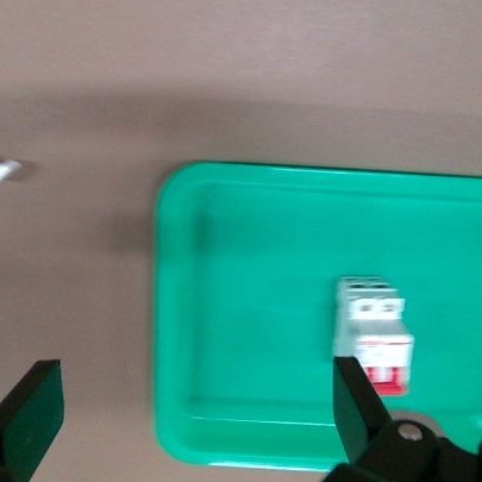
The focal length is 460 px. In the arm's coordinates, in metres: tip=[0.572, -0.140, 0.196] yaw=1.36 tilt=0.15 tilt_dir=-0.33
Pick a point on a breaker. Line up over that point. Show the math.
Breaker: at (374, 332)
Where the gripper would land: (215, 208)
Offset right in the picture ≈ 0.111 m
Offset up in the picture ≈ -0.074 m
Picture right, in the arm's axes = (cos(yaw), sin(yaw)) = (cos(1.36), sin(1.36)) = (0.209, 0.978)
Picture up, in the arm's axes = (-sin(yaw), cos(yaw)) = (-0.978, 0.209)
Move = offset right × picture right + offset up × picture up = 0.111 × (0.209, 0.978) + (-0.074) × (-0.978, 0.209) = (0.096, 0.093) m
Goal = tip + move = (0.572, -0.140) + (0.096, 0.093) = (0.668, -0.047) m
Distance to move = √(0.096² + 0.093²) = 0.134 m
Already lined up (within 0.02 m)? 0.134 ≥ 0.02, so no
